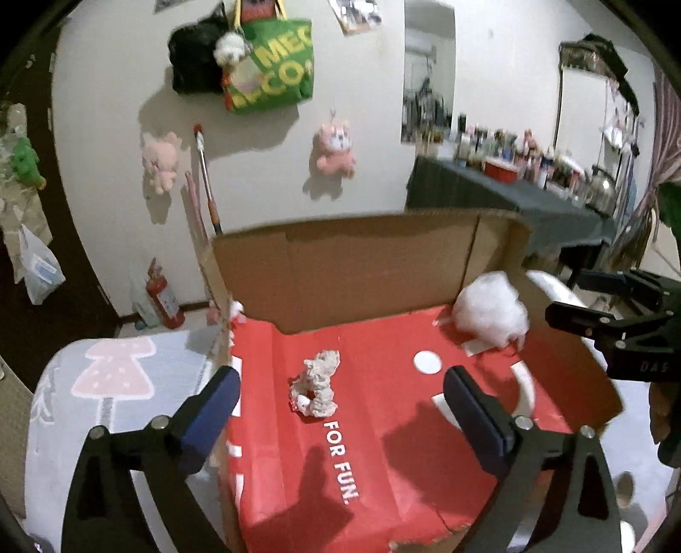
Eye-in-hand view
I'm wondering how far the surface at (239, 182) is from the pink plush toy at (336, 149). Report lengths in cm.
Answer: 44.3 cm
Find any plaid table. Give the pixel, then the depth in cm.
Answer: The camera can't see the plaid table from here.
Can you tell me whether the surface at (359, 162) or the surface at (359, 331) is closer to the camera?
Answer: the surface at (359, 331)
What is the distance between the camera and the open brown cardboard box at (365, 272) in cm?
Answer: 27.3 cm
